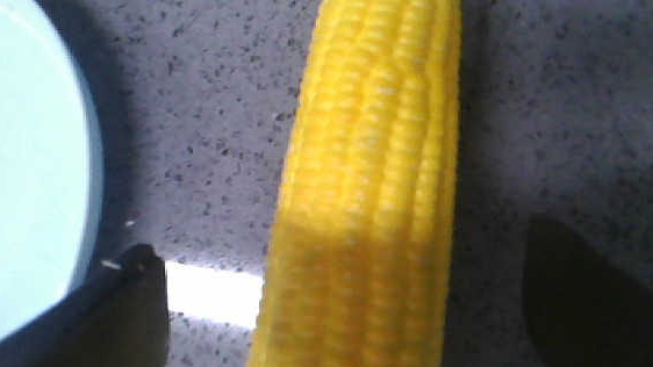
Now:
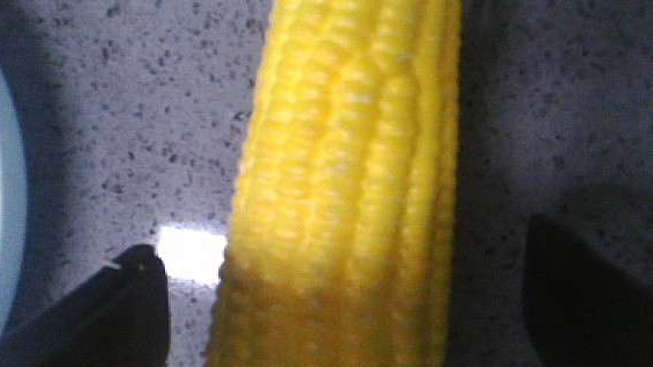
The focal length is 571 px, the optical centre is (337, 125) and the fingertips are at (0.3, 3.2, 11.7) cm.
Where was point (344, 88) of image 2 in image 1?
[373, 83]
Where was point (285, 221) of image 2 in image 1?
[327, 183]
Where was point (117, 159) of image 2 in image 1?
[179, 153]
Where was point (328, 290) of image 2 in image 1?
[360, 232]
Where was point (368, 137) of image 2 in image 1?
[391, 120]
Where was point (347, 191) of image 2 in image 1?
[376, 159]
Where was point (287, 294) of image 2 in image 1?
[328, 237]
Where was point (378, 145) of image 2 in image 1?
[398, 126]
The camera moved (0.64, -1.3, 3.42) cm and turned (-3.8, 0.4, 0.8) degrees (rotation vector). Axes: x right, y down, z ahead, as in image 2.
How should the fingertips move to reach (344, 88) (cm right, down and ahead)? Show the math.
Match in image 1: (373, 83)
Lens distortion: small
Without the rotation = (373, 83) rotated by (3.8, -0.4, -0.8) degrees = (368, 44)
Parallax in y = 44 − 88 = -44 px
Pixels from centre = 44 − 125 = -81 px
Depth = (focal length × move down − pixels from centre × move ahead) ÷ parallax = (571 × (-1.3) − (-81) × 3.42) ÷ (-44) = (-742.3 − (-277.02)) ÷ (-44) = -465.28 ÷ (-44) = 10.6 cm
Right of the camera = (x − centre x) × depth ÷ focal length = (344 − 337) × 10.6 ÷ 571 = 0.1 cm
Down from the camera = (y − centre y) × depth ÷ focal length = (88 − 125) × 10.6 ÷ 571 = -0.7 cm
From the fingertips = (right, down, depth) − fingertips = (0.1, -0.7, 10.6) − (0.3, 3.2, 11.7) = (-0.2, -3.9, -1.1) cm
If I closed now, would that point be between the fingertips? no
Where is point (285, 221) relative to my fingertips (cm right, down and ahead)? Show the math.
Match in image 1: (327, 183)
Lens distortion: small
Without the rotation = (327, 183) rotated by (3.8, -0.4, -0.8) degrees = (324, 145)
Parallax in y = 145 − 221 = -76 px
Pixels from centre = 145 − 125 = 20 px
Depth = (focal length × move down − pixels from centre × move ahead) ÷ parallax = (571 × (-1.3) − 20 × 3.42) ÷ (-76) = (-742.3 − 68.4) ÷ (-76) = -810.7 ÷ (-76) = 10.7 cm
Right of the camera = (x − centre x) × depth ÷ focal length = (285 − 337) × 10.7 ÷ 571 = -1.0 cm
Down from the camera = (y − centre y) × depth ÷ focal length = (221 − 125) × 10.7 ÷ 571 = 1.8 cm
From the fingertips = (right, down, depth) − fingertips = (-1.0, 1.8, 10.7) − (0.3, 3.2, 11.7) = (-1.3, -1.4, -1.0) cm
If I closed now, would that point be between the fingertips? maybe
